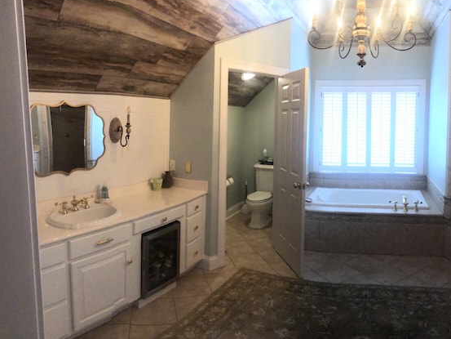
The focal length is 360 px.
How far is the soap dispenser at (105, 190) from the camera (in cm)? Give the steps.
Edges: (104, 182), (104, 199)
Physical span ≈ 13.7 cm
Span in pixels = 199 − 182 = 17 px
Distance = focal length × physical span / span in pixels = 360 × 13.7 / 17 = 290.1 cm
